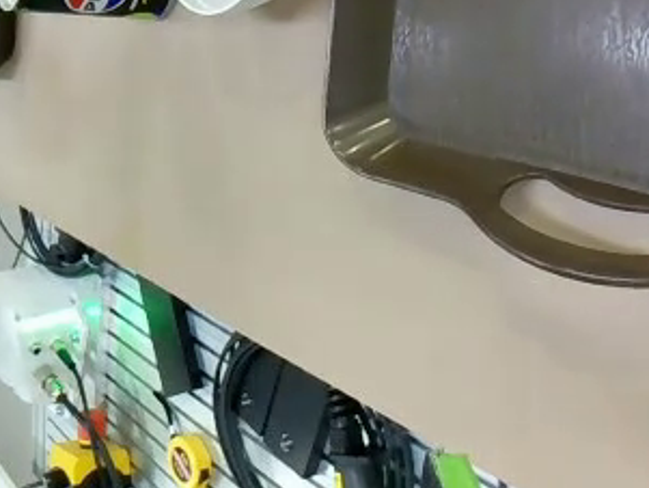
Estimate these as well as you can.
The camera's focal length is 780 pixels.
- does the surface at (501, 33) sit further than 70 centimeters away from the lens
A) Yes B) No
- B) No
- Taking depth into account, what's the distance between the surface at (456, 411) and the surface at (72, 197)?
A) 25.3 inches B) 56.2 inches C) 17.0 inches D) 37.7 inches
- C) 17.0 inches
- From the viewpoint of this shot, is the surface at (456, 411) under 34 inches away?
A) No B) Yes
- B) Yes
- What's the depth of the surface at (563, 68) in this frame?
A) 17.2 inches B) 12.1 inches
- B) 12.1 inches
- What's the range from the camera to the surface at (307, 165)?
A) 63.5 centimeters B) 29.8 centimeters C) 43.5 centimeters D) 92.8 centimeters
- C) 43.5 centimeters
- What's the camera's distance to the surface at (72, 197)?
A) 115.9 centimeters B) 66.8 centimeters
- B) 66.8 centimeters
